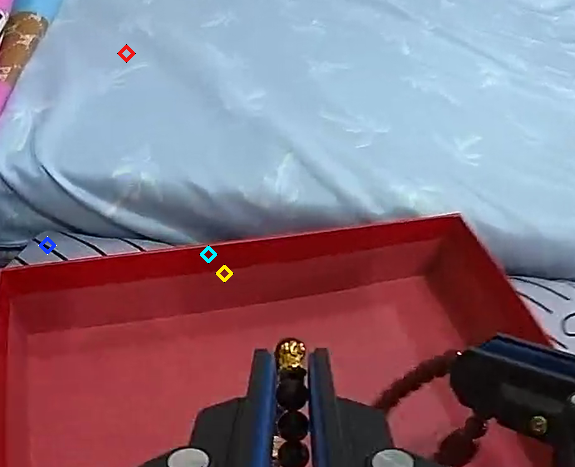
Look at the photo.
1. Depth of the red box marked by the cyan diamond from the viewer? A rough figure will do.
Approximately 0.23 m.
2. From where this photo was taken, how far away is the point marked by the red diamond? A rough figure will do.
Estimated at 0.38 m.
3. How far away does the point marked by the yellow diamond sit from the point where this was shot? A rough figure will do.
It's roughly 0.24 m from the lens.
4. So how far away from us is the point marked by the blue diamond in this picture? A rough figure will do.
About 0.29 m.
